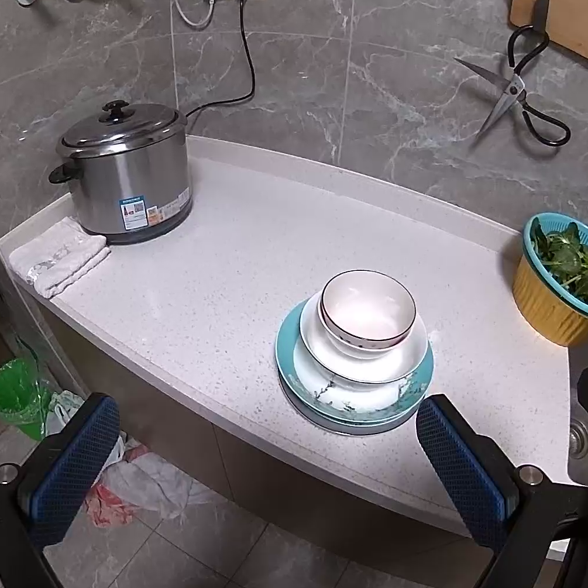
| sensor-to-steel cooker at (127,177) distance | 23.0 inches |
| farthest of the white counter at (220,282) and the dark-rimmed white bowl at (367,309) | the white counter |
| width of the dark-rimmed white bowl at (367,309) | 4.7 inches |
| the steel cooker at (127,177) / the white counter at (220,282) distance | 10.0 inches |
| the folded cloth at (59,262) distance from viewpoint | 23.6 inches |
